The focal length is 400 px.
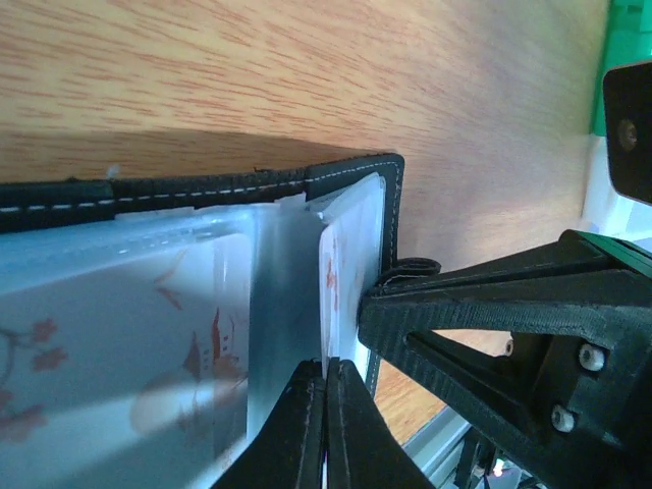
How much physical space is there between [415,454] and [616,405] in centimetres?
18.3

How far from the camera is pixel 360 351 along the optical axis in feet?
0.443

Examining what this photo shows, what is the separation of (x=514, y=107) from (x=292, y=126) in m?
0.162

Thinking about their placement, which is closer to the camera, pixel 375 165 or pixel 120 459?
pixel 120 459

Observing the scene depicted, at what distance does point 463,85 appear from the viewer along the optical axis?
6.29 inches

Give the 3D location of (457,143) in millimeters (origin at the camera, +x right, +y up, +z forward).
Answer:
(58, 42, 171)

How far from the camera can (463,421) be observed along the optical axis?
0.308m

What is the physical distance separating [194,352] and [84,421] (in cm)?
2.0

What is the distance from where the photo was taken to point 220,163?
0.087 m

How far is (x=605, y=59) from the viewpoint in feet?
1.081

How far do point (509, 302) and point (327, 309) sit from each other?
0.174 feet

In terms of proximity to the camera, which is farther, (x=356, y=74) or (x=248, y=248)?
(x=356, y=74)

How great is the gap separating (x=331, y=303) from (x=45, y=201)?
2.39 inches

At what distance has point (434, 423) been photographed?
0.268 metres

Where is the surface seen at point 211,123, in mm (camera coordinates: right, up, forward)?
(-23, 24, 82)

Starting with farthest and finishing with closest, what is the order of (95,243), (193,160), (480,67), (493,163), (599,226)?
(599,226)
(493,163)
(480,67)
(193,160)
(95,243)

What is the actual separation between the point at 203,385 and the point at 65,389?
25 millimetres

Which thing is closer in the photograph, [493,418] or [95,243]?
[95,243]

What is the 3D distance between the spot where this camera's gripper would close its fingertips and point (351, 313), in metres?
0.028

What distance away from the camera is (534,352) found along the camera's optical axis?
13.2 centimetres

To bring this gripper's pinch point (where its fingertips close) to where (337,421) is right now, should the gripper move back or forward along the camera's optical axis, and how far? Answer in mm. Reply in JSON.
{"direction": "back", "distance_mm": 29}

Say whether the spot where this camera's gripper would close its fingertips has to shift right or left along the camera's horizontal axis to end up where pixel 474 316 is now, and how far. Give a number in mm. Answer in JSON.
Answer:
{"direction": "right", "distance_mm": 42}

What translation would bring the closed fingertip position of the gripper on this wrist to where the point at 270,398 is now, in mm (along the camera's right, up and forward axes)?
(-14, -5, 2)

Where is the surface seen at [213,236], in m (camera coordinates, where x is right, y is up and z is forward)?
(-0.020, 0.001, 0.073)

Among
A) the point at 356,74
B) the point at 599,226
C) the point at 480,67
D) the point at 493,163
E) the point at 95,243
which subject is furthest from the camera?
the point at 599,226

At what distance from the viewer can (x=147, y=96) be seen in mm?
72

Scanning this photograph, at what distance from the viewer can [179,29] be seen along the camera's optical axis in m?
0.073
